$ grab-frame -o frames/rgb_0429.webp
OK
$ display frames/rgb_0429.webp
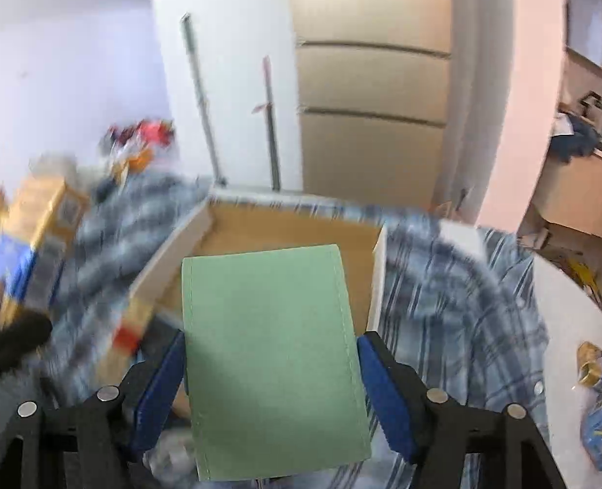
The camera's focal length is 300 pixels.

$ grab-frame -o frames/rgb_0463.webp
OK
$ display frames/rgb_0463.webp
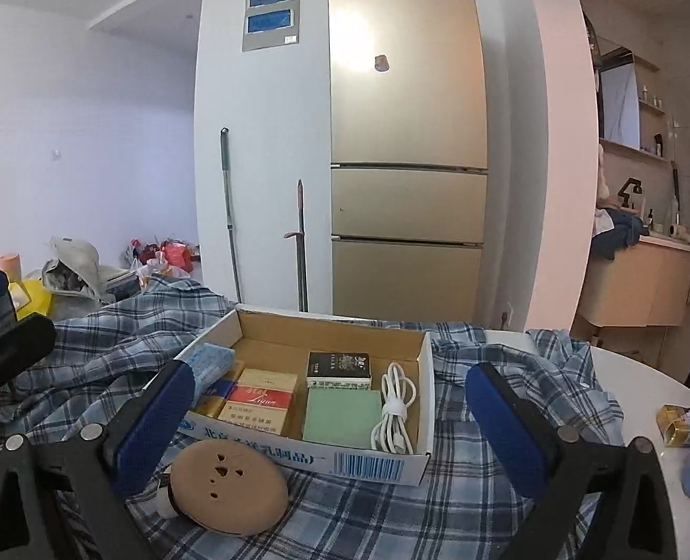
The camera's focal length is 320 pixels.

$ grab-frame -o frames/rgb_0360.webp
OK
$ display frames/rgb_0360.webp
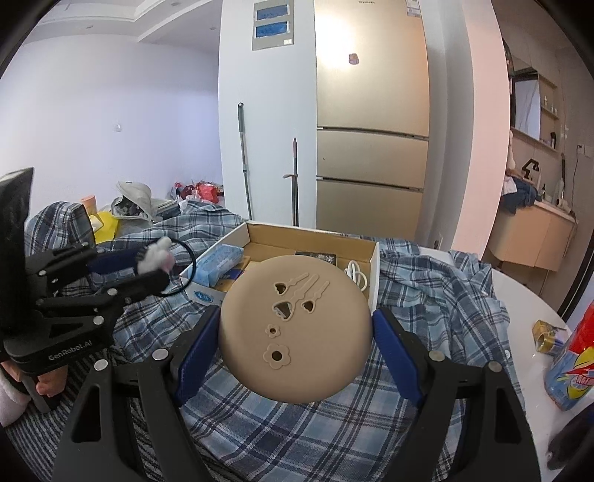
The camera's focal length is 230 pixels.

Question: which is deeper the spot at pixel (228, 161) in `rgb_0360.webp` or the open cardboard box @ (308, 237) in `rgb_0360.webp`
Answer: the spot at pixel (228, 161) in `rgb_0360.webp`

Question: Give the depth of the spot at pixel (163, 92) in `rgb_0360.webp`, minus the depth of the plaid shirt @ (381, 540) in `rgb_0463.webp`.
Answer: 187.0 cm

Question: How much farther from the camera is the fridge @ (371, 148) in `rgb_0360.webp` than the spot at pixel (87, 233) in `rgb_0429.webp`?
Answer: 56.7 cm

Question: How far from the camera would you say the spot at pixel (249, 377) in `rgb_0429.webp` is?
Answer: 10.5 cm

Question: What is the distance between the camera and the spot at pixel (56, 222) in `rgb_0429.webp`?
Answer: 9.9 cm

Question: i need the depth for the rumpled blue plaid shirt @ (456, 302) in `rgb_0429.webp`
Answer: 29.9 cm

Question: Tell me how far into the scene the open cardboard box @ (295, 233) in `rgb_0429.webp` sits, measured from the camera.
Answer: 39.1 cm

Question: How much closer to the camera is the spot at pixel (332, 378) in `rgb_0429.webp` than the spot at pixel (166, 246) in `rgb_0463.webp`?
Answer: 259.9 cm

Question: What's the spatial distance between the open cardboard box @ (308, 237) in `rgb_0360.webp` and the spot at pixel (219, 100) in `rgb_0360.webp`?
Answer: 173.2 cm

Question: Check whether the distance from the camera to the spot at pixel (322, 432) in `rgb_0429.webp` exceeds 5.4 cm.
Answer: yes

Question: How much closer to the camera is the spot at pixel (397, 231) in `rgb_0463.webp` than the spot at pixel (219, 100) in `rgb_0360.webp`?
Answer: 43.4 cm

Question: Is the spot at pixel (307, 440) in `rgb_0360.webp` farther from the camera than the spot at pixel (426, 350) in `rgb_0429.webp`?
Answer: no

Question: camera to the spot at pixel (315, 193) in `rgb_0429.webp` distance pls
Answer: 120.5 cm

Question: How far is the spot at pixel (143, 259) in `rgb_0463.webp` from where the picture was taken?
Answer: 251.3 cm

